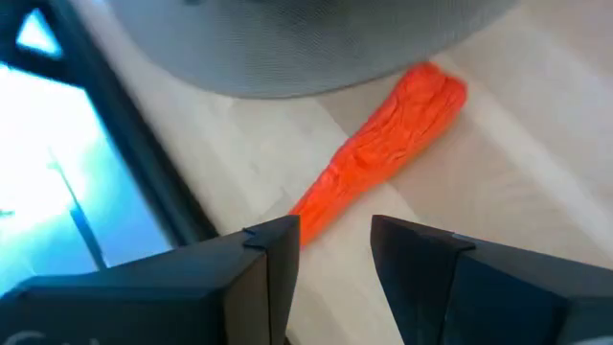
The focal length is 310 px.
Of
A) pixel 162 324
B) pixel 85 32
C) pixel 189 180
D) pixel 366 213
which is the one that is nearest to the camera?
pixel 162 324

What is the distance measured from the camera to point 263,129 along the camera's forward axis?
0.629 feet

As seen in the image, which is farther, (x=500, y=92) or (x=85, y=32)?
(x=85, y=32)

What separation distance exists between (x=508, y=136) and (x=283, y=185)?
0.117 meters

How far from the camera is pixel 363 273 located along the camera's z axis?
163mm

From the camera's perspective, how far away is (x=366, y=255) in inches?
6.38

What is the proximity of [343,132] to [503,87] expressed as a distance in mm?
77

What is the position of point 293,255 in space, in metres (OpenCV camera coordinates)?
(-0.005, 0.023, 0.091)

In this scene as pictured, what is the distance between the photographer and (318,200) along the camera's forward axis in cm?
16.2

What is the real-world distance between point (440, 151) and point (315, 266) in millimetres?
90

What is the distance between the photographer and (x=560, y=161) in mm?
127

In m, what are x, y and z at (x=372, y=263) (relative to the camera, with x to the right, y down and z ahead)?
(0.033, 0.046, 0.161)

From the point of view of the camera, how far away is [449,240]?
7.0cm

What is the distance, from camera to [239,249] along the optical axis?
0.062 metres

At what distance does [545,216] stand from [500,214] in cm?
1.6

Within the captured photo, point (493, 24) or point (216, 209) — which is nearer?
point (493, 24)

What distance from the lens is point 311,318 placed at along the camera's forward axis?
6.87 inches

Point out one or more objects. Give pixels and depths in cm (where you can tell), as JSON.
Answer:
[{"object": "chilli", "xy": [384, 152], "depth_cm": 14.7}, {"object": "round grey mat", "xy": [316, 48]}]
